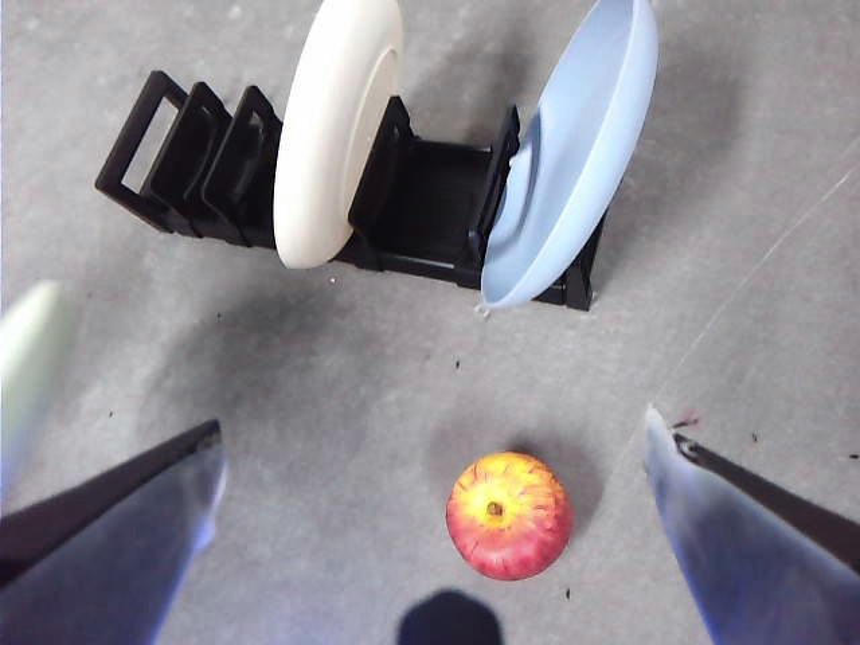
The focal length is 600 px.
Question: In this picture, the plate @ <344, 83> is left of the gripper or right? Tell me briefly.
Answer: Easy: left.

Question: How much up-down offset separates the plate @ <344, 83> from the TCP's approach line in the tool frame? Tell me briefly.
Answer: 7.3 cm up.

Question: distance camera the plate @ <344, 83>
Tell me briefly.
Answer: Roughly 32.8 cm.

